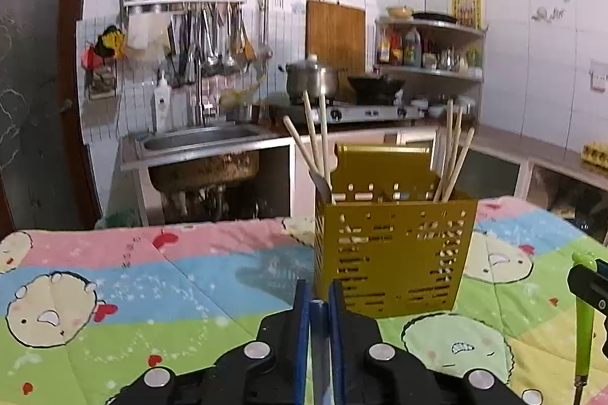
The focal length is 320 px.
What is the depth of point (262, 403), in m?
0.061
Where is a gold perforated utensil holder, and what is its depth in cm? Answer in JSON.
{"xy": [394, 249], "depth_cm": 28.8}
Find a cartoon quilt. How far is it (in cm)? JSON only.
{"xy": [63, 317], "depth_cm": 26.5}
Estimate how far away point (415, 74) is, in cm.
209.4
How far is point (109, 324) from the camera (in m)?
0.273
